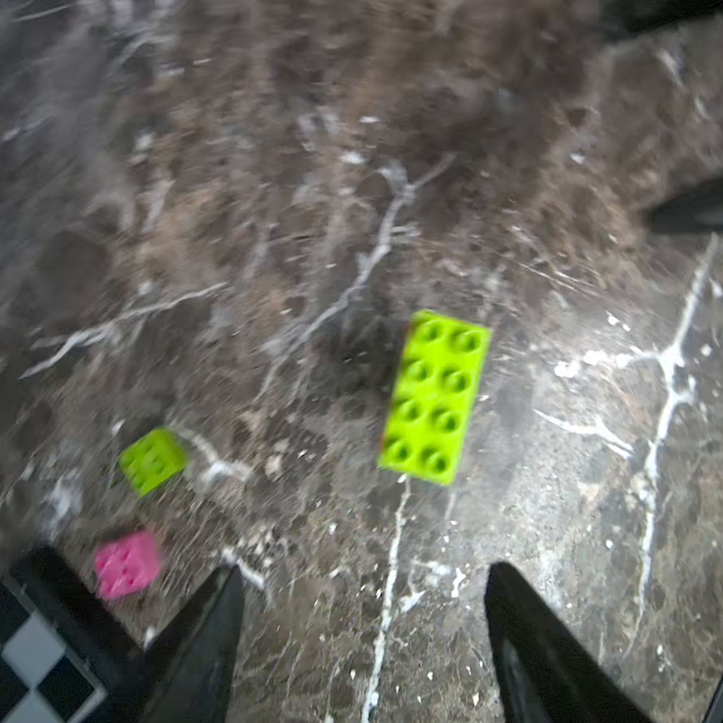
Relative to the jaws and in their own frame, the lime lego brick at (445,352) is 1 in right, 0 in up and 4 in forward.
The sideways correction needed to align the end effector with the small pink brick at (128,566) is 6 in left.
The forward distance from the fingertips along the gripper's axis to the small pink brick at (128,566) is 5 in.
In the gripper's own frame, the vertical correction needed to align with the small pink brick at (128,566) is 6 in down.
